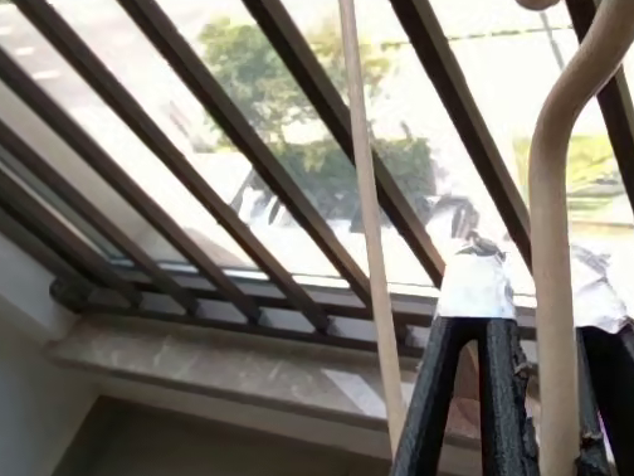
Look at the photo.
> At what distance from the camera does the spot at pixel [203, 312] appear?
144 centimeters
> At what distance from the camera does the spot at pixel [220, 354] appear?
144 centimeters
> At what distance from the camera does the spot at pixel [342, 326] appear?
124 centimeters
